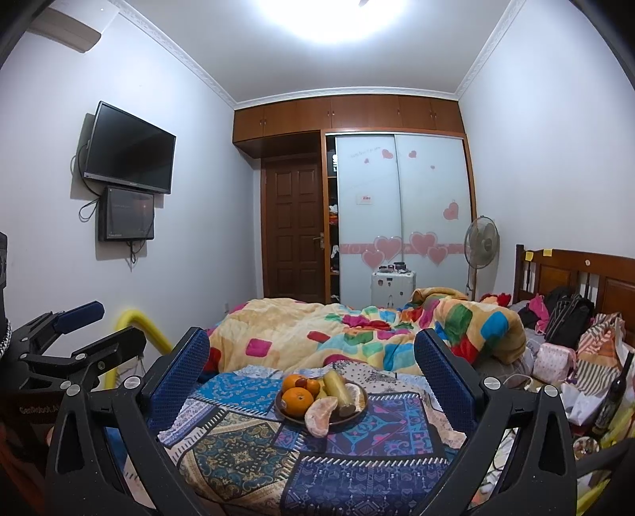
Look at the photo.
- depth to the spot at pixel column 376, row 175 (m): 2.25
- direct distance the spot at pixel column 292, row 237–the spot at pixel column 137, row 261 (m): 2.03
- distance the spot at pixel column 410, row 189 to the spot at pixel column 376, row 175 (m): 0.36
- distance from camera to the spot at pixel column 275, row 217 (m): 3.10
